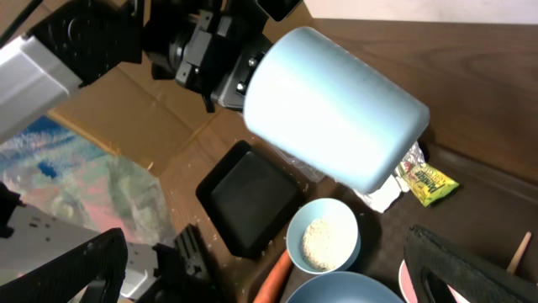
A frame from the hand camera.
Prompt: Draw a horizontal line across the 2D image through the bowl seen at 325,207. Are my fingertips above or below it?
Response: below

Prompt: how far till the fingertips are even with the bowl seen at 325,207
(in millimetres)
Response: 302 millimeters

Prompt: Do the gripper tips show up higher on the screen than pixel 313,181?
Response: no

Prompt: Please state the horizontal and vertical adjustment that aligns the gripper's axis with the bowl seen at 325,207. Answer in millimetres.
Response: right by 96 millimeters, then down by 203 millimeters

